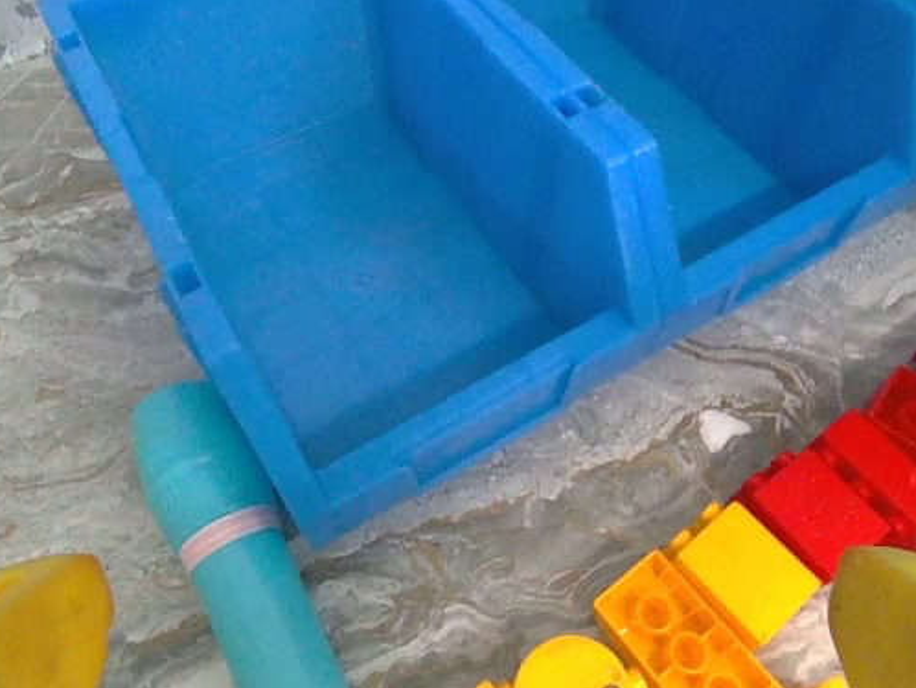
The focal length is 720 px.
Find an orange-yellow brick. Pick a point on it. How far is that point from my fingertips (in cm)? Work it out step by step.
Where the fingertips would meet: at (466, 592), depth ≈ 9.3 cm
Orange-yellow brick: at (738, 567), depth ≈ 24.9 cm
Ahead = object depth − fingertip depth = 24.9 − 9.3 = 15.6 cm
Right of the fingertips ≈ 9.7 cm
Down from the fingertips ≈ 5.0 cm
Total distance = √(ahead² + right² + down²) = √(15.6² + 9.7² + 5.0²) = 19.0 cm
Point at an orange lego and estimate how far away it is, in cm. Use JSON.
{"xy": [710, 683], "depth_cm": 24.2}
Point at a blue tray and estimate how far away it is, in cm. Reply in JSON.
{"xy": [453, 140], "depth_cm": 34.5}
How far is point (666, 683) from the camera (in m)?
0.24
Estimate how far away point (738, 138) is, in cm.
39.2
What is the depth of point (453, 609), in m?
0.27
